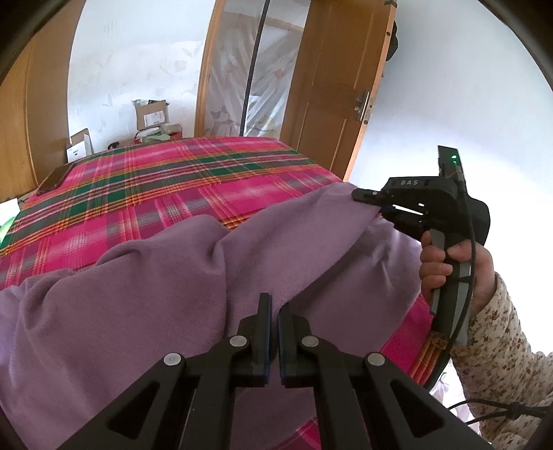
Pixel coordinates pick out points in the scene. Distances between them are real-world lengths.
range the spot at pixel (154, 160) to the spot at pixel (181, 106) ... 105 cm
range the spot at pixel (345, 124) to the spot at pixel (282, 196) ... 98 cm
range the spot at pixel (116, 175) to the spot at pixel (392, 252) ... 52 cm
